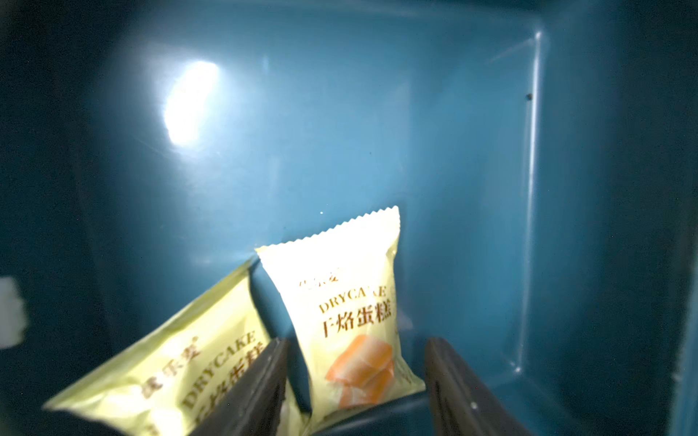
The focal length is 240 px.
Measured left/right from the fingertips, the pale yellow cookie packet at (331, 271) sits 0.8 centimeters to the left.
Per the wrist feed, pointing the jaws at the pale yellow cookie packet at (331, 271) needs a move up.
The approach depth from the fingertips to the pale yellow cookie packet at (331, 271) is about 1.4 centimeters.
